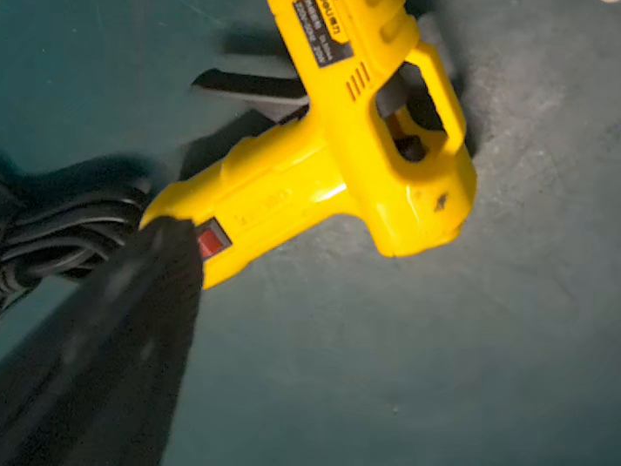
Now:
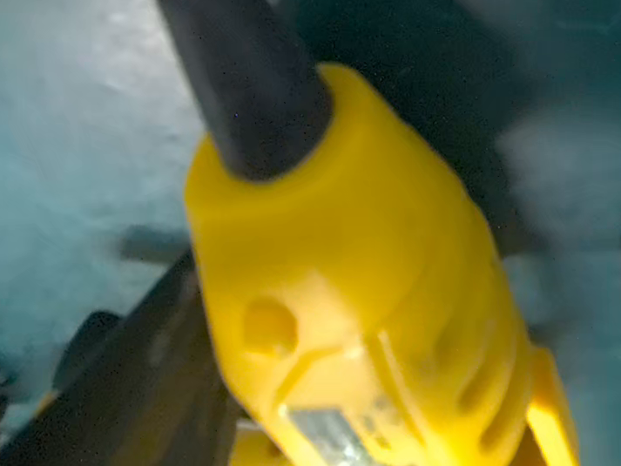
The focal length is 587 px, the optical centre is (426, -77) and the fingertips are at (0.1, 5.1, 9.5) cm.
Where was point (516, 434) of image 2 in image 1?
[403, 48]
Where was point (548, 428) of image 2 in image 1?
[428, 70]
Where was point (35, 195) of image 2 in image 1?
[192, 5]
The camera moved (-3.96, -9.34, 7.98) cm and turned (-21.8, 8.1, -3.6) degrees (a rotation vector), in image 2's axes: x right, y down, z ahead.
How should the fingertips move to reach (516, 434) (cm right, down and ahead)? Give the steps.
In image 1: (403, 48)
Lens distortion: small
With the camera's turn undone = (403, 48) rotated by (21.8, -8.1, 3.6) degrees = (318, -183)
Disparity in y = -183 - 434 = -617 px
Pixels from centre = -183 - (-77) = -106 px
Depth = (focal length * move down - pixels from centre * move ahead) / disparity = (587 * (-9.34) - (-106) * 7.98) / (-617) = (-5482.58 - (-845.88)) / (-617) = -4636.7 / (-617) = 7.5 cm
Right of the camera: about 1.1 cm
Down from the camera: about 6.1 cm
From the fingertips = (right, down, depth) - fingertips = (1.1, 6.1, 7.5) - (0.1, 5.1, 9.5) = (1.0, 1.0, -2.0) cm
Would closing now pinch that exact spot? yes
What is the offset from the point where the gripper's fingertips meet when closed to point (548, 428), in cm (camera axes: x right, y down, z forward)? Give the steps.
In image 1: (428, 70)
Lens distortion: small
With the camera's turn undone = (428, 70) rotated by (21.8, -8.1, 3.6) degrees = (342, -160)
Disparity in y = -160 - 428 = -588 px
Pixels from centre = -160 - (-77) = -83 px
Depth = (focal length * move down - pixels from centre * move ahead) / disparity = (587 * (-9.34) - (-83) * 7.98) / (-588) = (-5482.58 - (-662.34)) / (-588) = -4820.24 / (-588) = 8.2 cm
Right of the camera: about 1.7 cm
Down from the camera: about 6.6 cm
From the fingertips = (right, down, depth) - fingertips = (1.7, 6.6, 8.2) - (0.1, 5.1, 9.5) = (1.6, 1.5, -1.3) cm
Would closing now pinch that exact spot? yes
